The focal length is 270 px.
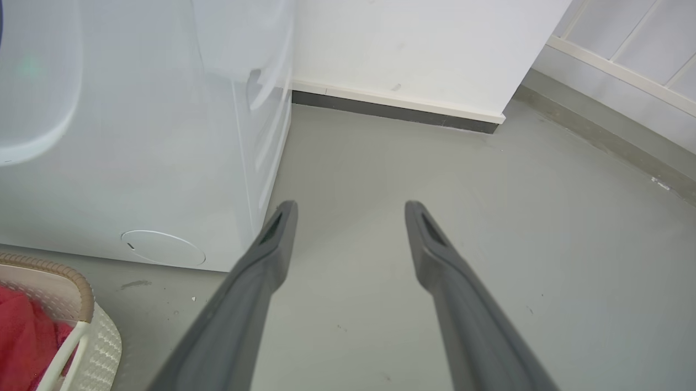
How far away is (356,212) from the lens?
0.612m

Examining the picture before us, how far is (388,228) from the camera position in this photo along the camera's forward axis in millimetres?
595

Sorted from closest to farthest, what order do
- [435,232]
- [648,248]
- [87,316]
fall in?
[435,232] → [87,316] → [648,248]

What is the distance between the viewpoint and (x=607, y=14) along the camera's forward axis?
0.960 meters

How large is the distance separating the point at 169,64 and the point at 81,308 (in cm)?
27.1

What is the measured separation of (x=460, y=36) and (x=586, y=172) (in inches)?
24.01

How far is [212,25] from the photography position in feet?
0.652

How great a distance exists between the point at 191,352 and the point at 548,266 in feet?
2.369

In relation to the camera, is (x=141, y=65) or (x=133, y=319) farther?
(x=133, y=319)

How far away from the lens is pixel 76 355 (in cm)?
25.0

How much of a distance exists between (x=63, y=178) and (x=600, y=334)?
34.17 inches

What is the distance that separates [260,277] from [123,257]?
1.571 ft

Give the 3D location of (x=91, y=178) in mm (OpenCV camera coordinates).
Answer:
(-273, -18, 280)

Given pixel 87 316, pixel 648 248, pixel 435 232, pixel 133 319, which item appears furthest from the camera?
pixel 648 248

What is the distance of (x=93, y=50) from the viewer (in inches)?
7.09

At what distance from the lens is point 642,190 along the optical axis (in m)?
0.843

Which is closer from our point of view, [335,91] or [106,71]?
[106,71]

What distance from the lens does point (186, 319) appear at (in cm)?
41.4

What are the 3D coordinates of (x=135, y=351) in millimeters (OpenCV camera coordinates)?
(-302, 222, 374)

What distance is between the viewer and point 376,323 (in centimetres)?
45.6

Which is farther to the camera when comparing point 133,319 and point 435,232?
point 133,319

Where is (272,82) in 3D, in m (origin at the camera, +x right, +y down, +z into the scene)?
(-0.128, -0.193, 0.461)

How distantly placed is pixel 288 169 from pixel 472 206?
46.6 cm
